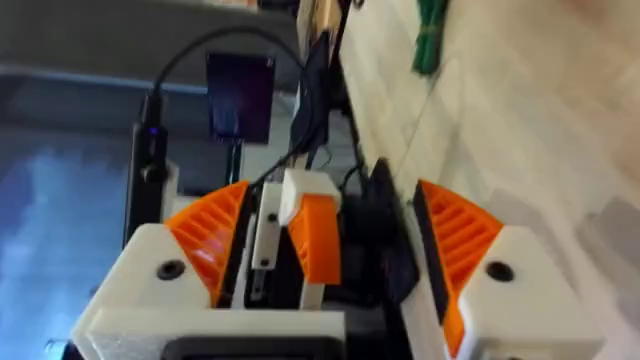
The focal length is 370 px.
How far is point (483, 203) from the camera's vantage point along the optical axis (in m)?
0.326

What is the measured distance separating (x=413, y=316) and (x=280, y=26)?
3.262 metres

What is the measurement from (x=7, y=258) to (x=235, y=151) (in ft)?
5.696

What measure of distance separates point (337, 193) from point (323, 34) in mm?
743

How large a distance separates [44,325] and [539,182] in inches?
117.32

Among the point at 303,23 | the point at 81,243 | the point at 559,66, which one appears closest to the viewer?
the point at 559,66

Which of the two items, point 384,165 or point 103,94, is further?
point 103,94

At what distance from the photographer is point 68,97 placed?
10.832 ft

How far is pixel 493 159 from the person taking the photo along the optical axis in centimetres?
31.6

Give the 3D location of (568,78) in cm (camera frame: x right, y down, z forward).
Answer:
(16.5, -6.5, 24.7)

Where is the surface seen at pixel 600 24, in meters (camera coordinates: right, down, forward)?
(0.172, -0.094, 0.228)

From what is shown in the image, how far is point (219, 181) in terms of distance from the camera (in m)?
3.154

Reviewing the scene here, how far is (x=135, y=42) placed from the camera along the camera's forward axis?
132.97 inches

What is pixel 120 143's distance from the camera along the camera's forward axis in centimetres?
315.5

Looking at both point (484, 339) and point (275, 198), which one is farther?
point (275, 198)

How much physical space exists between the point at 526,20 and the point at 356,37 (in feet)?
1.678

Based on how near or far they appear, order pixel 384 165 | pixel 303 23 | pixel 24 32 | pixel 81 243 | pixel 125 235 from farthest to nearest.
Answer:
pixel 24 32
pixel 81 243
pixel 303 23
pixel 384 165
pixel 125 235

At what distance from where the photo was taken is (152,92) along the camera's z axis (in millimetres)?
326

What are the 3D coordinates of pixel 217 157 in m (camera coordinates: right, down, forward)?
(-0.955, -0.154, 3.276)

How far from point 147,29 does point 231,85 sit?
1.915 m

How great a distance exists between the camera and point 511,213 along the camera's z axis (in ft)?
0.957

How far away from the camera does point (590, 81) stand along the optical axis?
231 mm

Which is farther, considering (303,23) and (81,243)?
(81,243)
